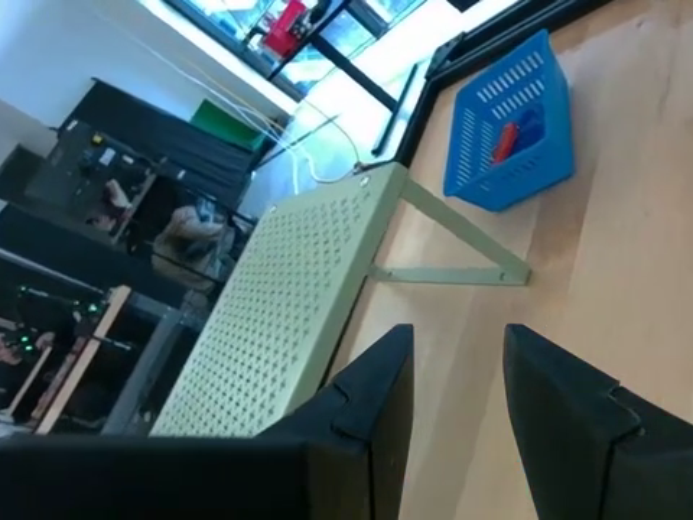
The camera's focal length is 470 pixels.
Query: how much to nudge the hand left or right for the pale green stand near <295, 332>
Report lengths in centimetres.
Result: My estimate is 8.7 cm to the left.
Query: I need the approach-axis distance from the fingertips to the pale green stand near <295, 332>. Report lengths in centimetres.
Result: About 16.8 cm.
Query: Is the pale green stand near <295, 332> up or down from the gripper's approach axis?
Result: Shift down.
